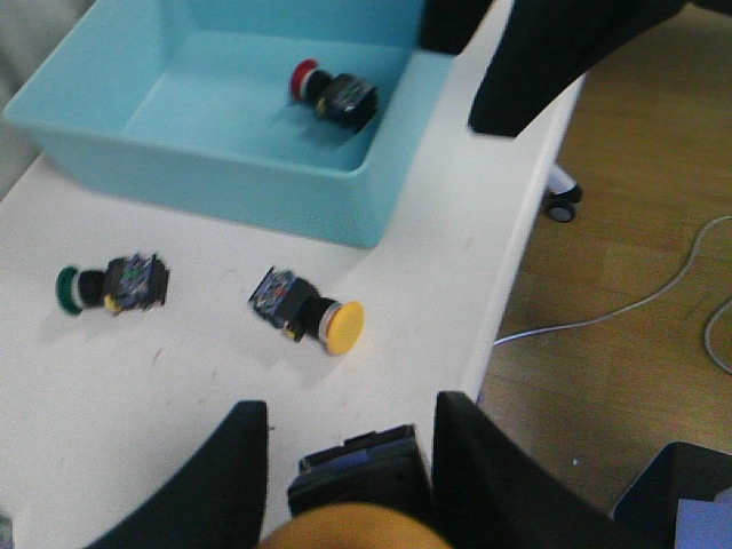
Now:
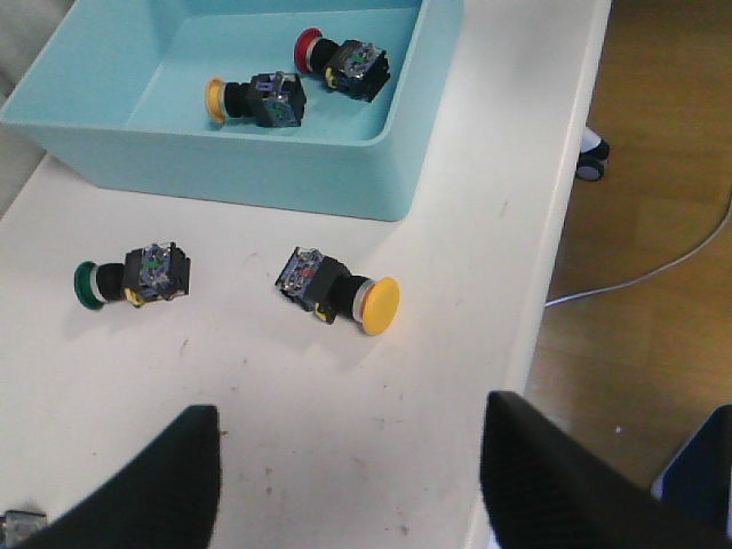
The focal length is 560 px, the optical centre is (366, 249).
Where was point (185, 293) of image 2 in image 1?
[162, 304]
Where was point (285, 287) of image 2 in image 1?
[258, 304]
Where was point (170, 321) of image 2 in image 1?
[145, 327]
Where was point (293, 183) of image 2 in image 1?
[275, 206]
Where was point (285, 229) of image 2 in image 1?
[263, 248]
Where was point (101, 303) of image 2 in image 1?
[79, 309]
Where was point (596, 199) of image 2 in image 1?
[567, 239]
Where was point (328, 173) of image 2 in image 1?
[309, 200]
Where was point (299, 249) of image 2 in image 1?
[273, 269]
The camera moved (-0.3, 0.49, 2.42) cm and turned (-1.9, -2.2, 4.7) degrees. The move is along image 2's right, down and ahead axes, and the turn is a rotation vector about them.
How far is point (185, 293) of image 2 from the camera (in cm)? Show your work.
Match in image 1: (162, 304)
Lens distortion: small
Without the rotation = (162, 304) rotated by (1.9, 2.2, -4.7) degrees = (191, 300)
Shift in y = 300 - 293 = 7 px, too small to triangulate
Depth by eye ≈ 40.4 cm
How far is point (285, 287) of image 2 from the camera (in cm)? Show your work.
Match in image 1: (258, 304)
Lens distortion: small
Without the rotation = (258, 304) rotated by (1.9, 2.2, -4.7) degrees = (284, 293)
Shift in y = 293 - 287 = 6 px, too small to triangulate
Depth by eye ≈ 35.6 cm
